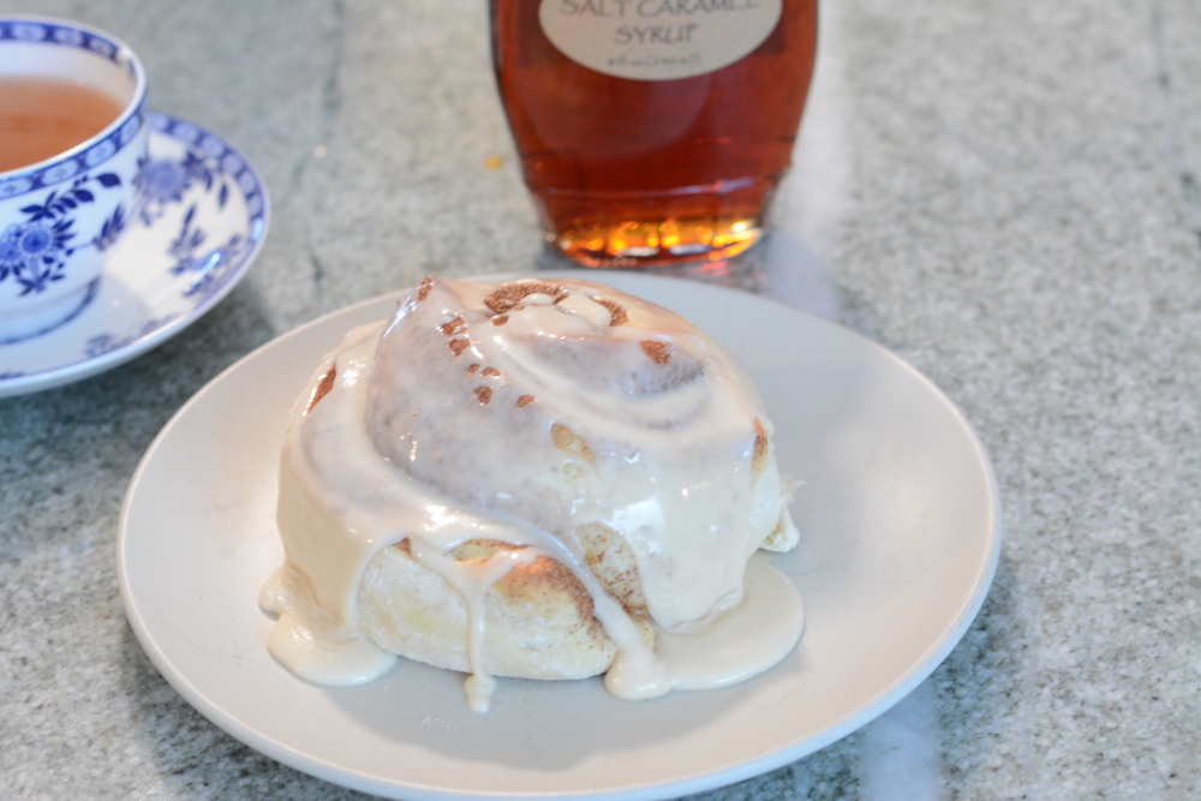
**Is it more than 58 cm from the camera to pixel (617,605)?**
no

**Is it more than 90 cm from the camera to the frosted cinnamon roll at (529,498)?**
no

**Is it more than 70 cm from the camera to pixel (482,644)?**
no

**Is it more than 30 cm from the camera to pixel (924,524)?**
yes

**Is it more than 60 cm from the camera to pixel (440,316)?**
no

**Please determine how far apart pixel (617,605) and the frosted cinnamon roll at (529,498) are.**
3.1 cm

